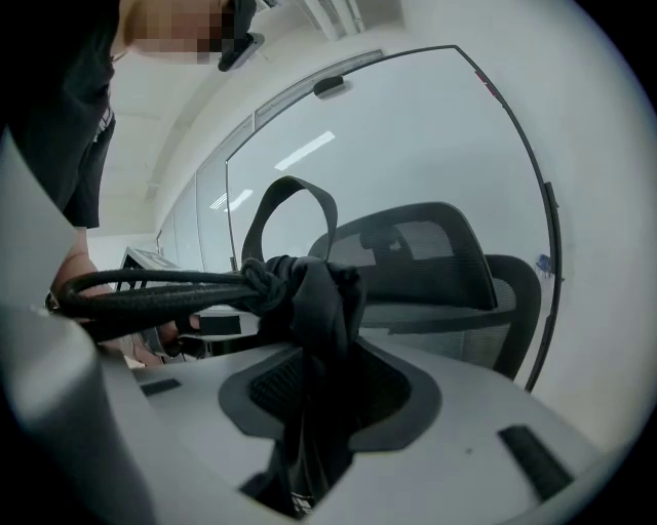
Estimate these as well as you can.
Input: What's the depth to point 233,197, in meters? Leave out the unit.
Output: 0.696
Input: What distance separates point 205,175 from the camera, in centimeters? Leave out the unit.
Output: 133.4
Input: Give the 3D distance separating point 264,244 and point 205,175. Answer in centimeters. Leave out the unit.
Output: 160.8
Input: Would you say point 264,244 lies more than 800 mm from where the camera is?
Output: no
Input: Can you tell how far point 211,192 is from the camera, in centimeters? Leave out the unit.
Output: 130.7
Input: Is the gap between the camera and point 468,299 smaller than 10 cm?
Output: no
